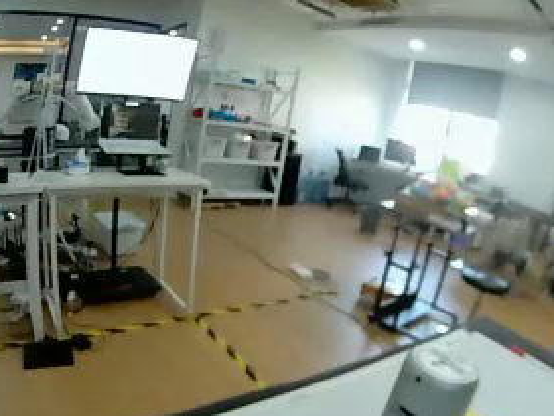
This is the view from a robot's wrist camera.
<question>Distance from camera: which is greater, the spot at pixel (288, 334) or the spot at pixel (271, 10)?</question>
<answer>The spot at pixel (271, 10)</answer>
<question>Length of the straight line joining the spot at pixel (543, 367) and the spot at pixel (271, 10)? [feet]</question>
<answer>17.2 feet</answer>
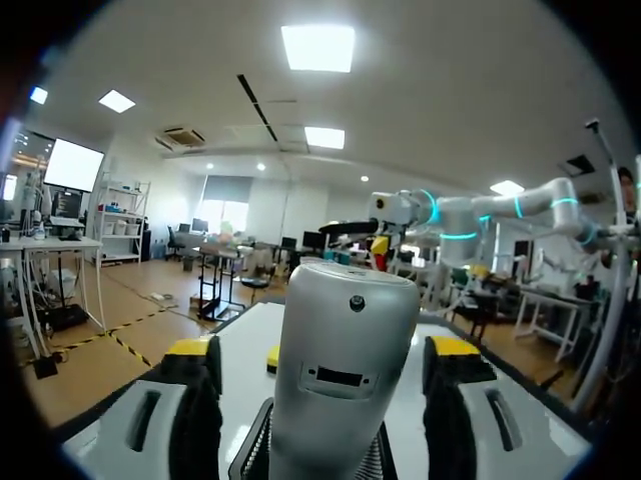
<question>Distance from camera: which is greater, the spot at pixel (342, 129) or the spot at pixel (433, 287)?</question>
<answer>The spot at pixel (342, 129)</answer>
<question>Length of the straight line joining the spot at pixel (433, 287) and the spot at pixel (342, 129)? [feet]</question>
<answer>8.0 feet</answer>
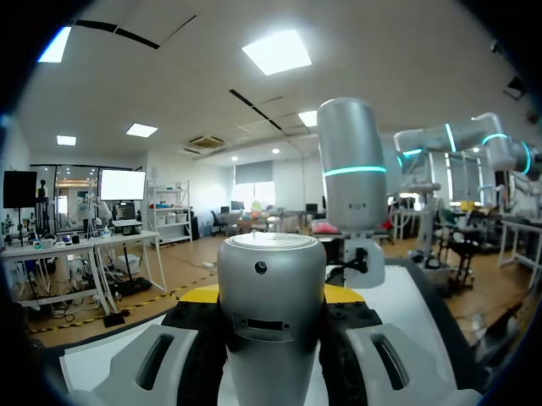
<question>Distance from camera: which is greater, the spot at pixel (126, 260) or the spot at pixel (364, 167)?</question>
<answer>The spot at pixel (126, 260)</answer>
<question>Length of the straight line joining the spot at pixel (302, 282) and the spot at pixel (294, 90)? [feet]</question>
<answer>9.1 feet</answer>
